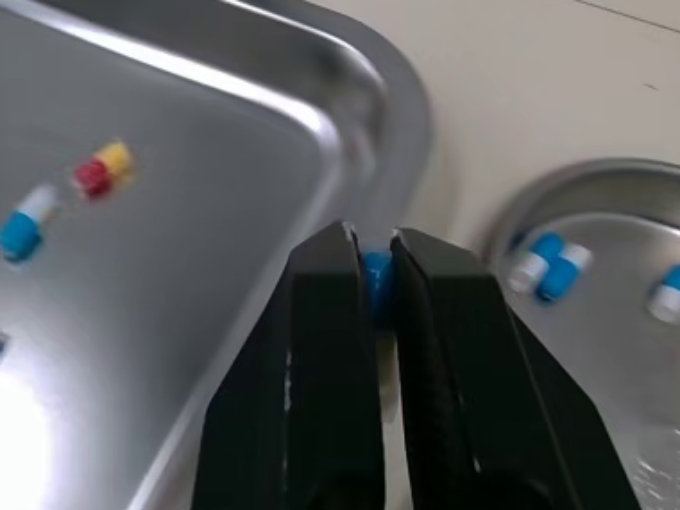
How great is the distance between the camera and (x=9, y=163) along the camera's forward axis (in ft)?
0.69

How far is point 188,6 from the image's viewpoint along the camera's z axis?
0.737 feet

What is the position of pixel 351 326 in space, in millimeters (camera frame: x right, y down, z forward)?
(1, 7, 72)

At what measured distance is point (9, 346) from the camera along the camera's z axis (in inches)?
7.14

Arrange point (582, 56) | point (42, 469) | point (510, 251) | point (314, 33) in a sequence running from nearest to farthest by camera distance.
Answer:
point (42, 469) → point (510, 251) → point (314, 33) → point (582, 56)

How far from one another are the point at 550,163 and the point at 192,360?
0.416 ft

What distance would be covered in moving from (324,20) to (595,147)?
0.10 m

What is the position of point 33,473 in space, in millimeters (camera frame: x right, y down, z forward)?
(-73, 51, 166)

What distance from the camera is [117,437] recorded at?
173 millimetres

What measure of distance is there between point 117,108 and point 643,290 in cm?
17.2

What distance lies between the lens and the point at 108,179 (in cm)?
20.8

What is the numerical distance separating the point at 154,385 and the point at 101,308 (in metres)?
0.03

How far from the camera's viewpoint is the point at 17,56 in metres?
0.23

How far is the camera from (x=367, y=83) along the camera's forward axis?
8.32 inches

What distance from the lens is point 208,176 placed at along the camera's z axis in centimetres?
21.4

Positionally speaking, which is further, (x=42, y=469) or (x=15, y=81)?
(x=15, y=81)

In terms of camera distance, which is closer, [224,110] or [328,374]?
[328,374]

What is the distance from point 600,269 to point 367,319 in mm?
147

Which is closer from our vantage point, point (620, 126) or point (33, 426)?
point (33, 426)

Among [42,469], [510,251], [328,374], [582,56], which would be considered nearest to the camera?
[328,374]

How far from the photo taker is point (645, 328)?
19.6 cm

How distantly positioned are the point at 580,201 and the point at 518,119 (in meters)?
0.05

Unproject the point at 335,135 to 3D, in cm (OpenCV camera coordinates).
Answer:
(-0.2, -3.8, 22.1)
